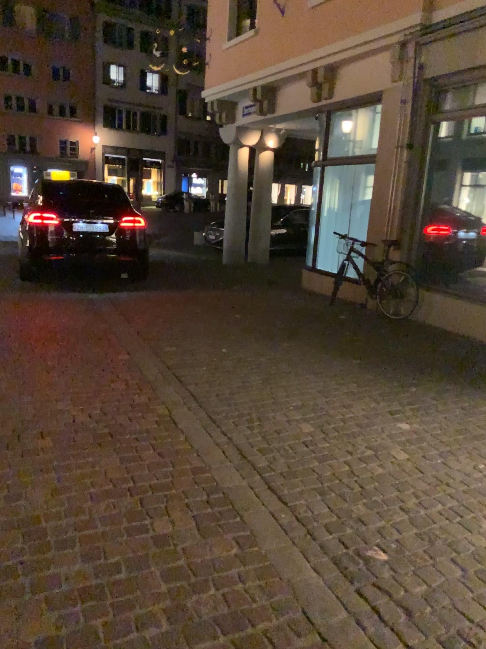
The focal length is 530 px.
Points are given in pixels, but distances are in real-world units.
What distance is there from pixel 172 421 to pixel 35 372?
1391 millimetres

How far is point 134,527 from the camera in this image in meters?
2.33

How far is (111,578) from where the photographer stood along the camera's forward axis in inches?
79.5

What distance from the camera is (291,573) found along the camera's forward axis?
83.7 inches

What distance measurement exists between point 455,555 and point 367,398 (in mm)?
1799

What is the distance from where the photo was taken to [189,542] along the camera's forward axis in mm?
2268

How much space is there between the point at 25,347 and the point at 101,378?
1.09m

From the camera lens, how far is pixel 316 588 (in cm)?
206

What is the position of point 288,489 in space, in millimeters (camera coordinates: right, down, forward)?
(238, 879, 2736)

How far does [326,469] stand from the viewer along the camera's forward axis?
116 inches

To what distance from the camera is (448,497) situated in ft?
8.84

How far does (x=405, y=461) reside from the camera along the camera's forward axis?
3.05 meters

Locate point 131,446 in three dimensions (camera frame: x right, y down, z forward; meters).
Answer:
(-0.64, 0.75, 3.11)

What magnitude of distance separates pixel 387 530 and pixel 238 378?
2.17 metres

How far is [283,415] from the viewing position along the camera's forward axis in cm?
367

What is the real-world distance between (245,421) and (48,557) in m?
1.68

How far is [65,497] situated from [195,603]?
91 cm

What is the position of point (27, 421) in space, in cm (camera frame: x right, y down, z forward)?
(-133, 64, 333)
